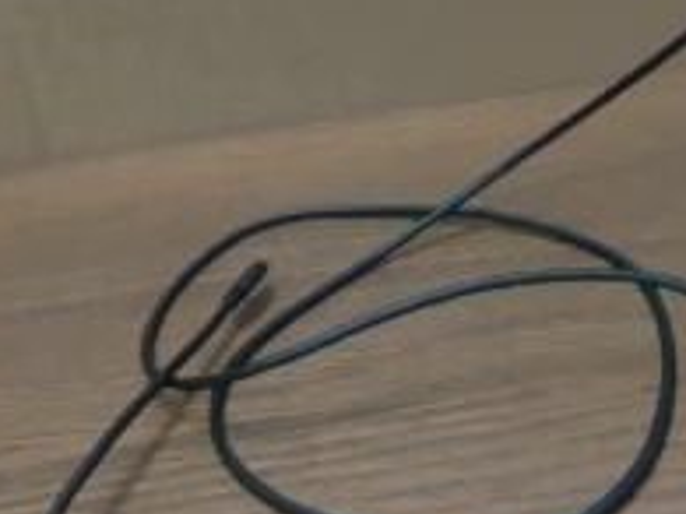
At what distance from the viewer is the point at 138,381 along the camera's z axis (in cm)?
44.4

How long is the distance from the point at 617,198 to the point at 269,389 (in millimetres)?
185

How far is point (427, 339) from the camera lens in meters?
0.440

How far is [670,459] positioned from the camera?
1.212 feet

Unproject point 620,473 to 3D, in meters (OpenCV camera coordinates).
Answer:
(0.084, 0.065, 0.366)

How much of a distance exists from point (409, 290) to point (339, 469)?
0.108 metres

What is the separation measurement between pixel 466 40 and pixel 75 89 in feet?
0.715

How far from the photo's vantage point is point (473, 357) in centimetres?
42.7

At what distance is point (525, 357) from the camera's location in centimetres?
42.3

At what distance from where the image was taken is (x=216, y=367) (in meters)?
0.446

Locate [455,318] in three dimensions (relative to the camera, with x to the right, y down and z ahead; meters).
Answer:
(0.042, 0.023, 0.451)

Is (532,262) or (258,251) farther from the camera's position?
(258,251)

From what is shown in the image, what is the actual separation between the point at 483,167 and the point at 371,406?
184 mm

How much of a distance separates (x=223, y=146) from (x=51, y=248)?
121 mm

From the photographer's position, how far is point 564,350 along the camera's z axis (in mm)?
424

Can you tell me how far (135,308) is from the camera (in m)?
0.490

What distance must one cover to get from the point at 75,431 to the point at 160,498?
5.5cm

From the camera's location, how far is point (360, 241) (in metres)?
0.513

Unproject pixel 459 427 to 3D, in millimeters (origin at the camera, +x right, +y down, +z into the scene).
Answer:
(38, 57, 395)
